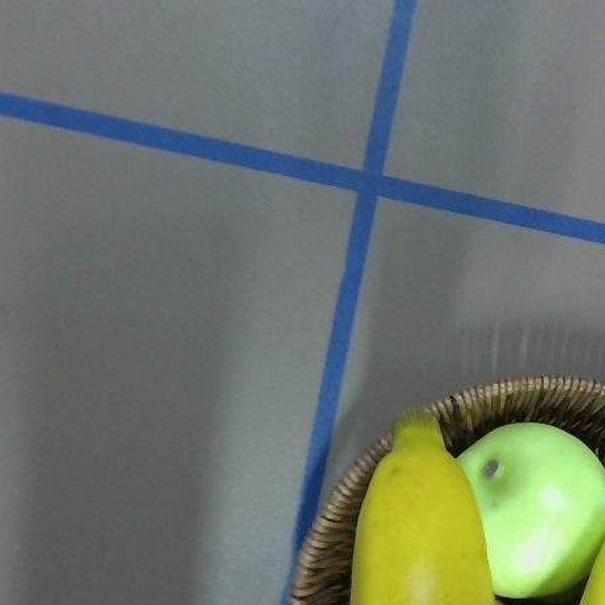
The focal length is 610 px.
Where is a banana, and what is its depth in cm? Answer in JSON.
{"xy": [420, 568], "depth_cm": 14.8}
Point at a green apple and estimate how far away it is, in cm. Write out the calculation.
Pixel: (544, 490)
Edges: (521, 423), (568, 591)
Apparent size = √((568 − 521)² + (591 − 423)²) = 174 px
Real size ≈ 5.5 cm
Distance = focal length × real size ÷ apparent size = 610 × 5.5 ÷ 174 = 19.3 cm
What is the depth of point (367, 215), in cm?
30.6
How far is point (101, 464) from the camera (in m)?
0.304
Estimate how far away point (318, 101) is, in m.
0.300
